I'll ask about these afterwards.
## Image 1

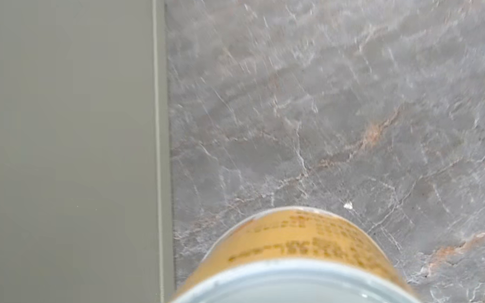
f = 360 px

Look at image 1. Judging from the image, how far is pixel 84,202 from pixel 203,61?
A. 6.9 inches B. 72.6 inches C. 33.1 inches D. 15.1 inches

A

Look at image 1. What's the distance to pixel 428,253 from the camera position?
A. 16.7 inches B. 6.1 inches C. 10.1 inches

C

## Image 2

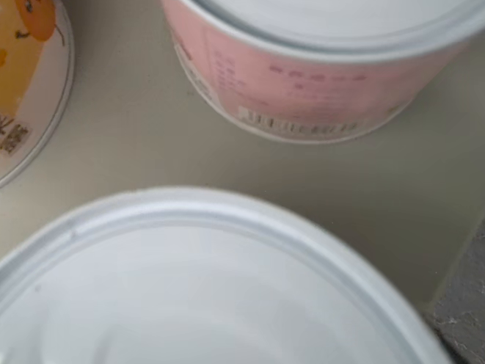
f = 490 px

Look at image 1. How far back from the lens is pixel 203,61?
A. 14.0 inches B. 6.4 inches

A

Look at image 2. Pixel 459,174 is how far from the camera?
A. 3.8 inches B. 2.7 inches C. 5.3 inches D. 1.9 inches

C

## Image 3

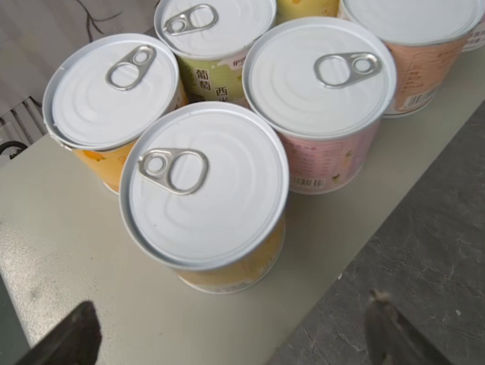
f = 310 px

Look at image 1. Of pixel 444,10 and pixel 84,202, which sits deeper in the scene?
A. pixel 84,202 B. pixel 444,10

B

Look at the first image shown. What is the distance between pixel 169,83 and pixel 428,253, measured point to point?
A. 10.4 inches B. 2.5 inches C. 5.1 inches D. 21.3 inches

A

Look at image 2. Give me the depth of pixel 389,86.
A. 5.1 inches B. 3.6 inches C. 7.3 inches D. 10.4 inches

B

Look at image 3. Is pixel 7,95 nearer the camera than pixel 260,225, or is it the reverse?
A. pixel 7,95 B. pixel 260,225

B

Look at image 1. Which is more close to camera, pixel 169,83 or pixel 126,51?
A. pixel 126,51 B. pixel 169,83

A

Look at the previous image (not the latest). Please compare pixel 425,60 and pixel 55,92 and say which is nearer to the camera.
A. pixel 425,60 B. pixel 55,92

A

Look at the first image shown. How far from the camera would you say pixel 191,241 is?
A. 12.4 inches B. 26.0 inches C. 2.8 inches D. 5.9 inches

A

